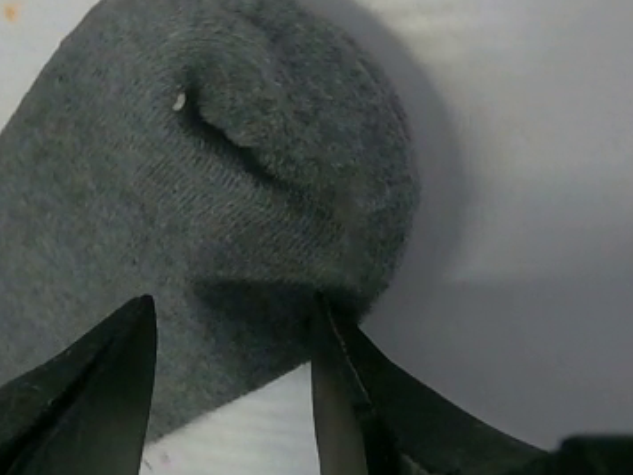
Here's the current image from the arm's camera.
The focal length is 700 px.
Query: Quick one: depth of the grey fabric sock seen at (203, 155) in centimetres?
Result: 14.8cm
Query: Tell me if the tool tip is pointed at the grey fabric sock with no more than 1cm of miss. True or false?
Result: false
